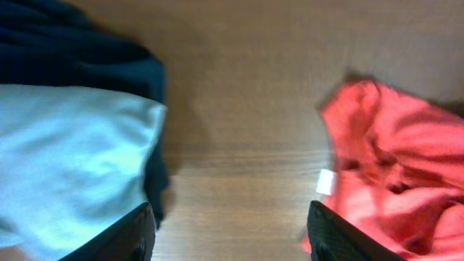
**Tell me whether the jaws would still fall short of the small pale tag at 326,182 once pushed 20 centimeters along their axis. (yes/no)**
no

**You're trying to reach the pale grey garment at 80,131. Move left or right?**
left

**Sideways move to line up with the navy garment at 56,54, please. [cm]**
left: 17.7

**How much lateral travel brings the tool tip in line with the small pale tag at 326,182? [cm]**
right: 12.1

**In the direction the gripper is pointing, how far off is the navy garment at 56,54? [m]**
0.174

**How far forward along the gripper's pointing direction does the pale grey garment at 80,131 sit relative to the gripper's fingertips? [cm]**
10.0

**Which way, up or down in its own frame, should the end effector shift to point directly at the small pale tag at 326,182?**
down

